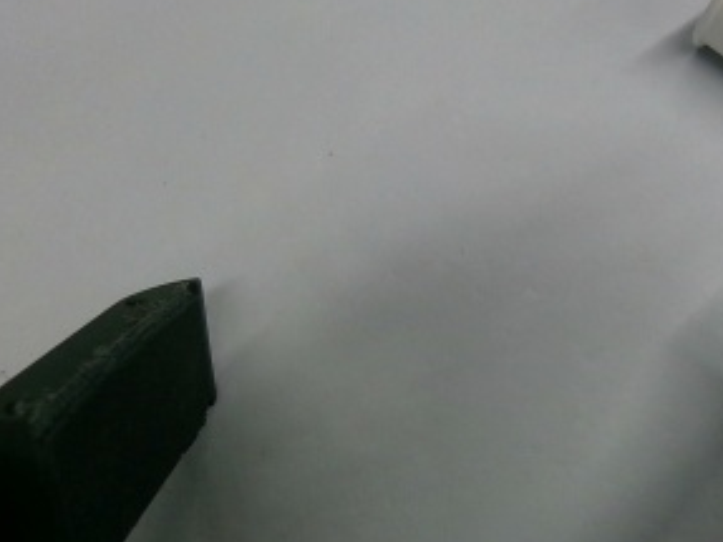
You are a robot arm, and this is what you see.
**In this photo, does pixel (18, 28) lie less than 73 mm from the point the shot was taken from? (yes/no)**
No.

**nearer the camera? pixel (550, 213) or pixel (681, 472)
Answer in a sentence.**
It looks like pixel (681, 472) is nearer.

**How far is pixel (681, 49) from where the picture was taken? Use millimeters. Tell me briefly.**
Close to 124 mm.

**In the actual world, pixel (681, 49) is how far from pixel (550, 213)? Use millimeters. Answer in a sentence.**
That's roughly 60 mm.

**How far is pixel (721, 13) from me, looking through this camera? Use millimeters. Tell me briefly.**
Approximately 107 mm.

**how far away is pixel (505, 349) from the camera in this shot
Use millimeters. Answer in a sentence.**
Pixel (505, 349) sits about 98 mm away.

